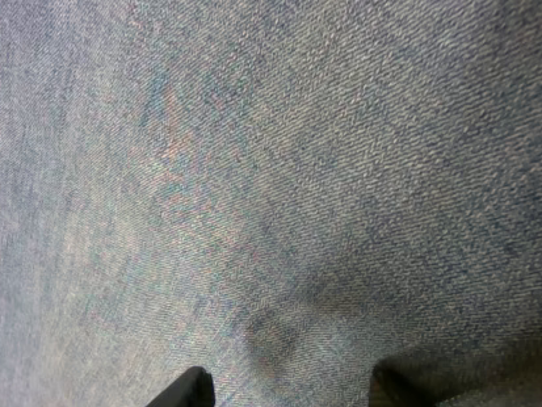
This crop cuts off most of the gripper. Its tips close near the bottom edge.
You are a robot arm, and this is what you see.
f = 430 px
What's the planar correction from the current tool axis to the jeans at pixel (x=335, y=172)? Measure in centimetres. 0.9 centimetres to the right, 4.7 centimetres up
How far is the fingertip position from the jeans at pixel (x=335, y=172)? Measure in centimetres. approximately 4.9 centimetres
